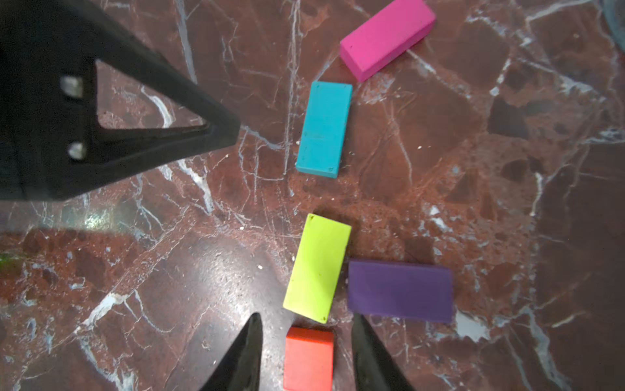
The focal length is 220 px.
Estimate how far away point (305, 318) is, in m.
0.154
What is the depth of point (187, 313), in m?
0.167
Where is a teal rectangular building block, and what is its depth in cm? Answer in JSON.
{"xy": [330, 95], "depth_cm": 15.4}
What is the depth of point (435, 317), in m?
0.129
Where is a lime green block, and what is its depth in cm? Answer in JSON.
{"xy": [313, 281], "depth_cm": 14.1}
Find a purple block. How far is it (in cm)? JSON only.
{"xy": [409, 291], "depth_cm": 13.3}
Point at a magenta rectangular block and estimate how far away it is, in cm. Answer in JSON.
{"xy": [402, 23], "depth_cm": 15.3}
